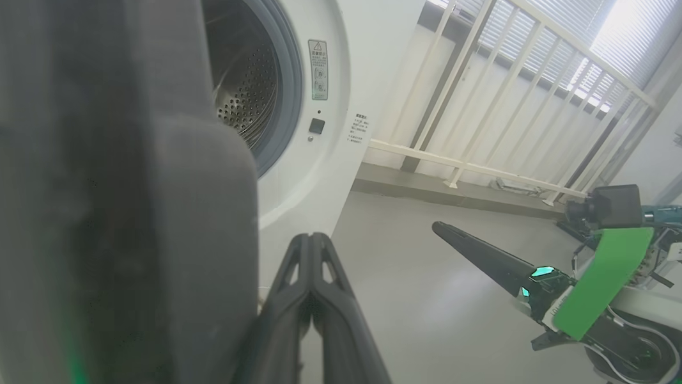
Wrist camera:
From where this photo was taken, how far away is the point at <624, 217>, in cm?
23cm.
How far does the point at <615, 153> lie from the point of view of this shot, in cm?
221cm.
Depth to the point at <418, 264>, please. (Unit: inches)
45in.
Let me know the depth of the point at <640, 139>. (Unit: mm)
2143mm.
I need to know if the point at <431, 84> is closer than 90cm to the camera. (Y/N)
N.
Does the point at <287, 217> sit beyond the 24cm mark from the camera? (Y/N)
Y.
